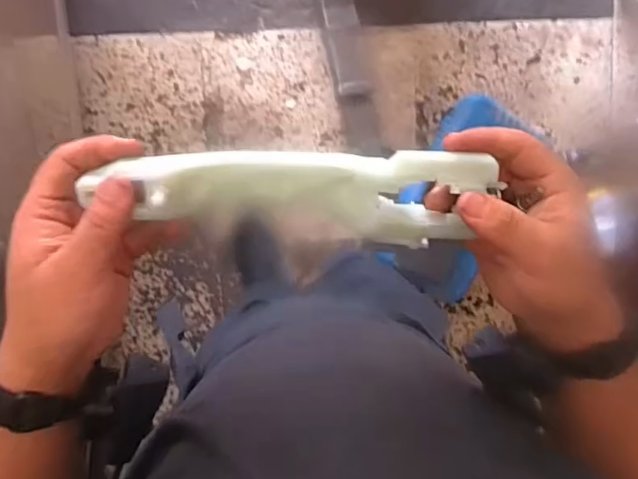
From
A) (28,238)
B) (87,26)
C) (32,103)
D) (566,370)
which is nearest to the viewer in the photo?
(28,238)

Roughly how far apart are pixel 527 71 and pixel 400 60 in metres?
0.377

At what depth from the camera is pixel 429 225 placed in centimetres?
32.2

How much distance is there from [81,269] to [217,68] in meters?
1.249

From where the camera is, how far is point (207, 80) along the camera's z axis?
56.44 inches

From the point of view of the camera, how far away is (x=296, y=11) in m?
1.425

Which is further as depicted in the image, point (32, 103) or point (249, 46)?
point (249, 46)

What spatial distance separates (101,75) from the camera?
4.631 ft

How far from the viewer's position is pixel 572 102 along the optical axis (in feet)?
5.072

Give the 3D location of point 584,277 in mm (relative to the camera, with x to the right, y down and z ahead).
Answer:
(162, 23, 320)

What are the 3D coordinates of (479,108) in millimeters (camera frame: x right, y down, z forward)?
(428, -350, 1396)

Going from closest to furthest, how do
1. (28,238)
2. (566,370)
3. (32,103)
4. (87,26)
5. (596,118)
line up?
1. (28,238)
2. (566,370)
3. (32,103)
4. (87,26)
5. (596,118)

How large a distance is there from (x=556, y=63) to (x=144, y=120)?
3.866 feet

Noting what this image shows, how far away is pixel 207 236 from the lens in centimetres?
148.5

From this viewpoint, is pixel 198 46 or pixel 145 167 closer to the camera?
pixel 145 167

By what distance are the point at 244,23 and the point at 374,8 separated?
1.151 ft

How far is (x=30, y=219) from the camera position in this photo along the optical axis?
302 millimetres

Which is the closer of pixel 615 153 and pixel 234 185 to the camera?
pixel 234 185

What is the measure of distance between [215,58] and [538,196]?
1.270 metres

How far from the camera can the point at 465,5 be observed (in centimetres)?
146.7

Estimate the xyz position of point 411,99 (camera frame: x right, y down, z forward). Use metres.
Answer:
(0.263, -0.397, 1.487)

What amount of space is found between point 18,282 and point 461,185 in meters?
0.259

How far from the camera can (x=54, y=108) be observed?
1.110 metres
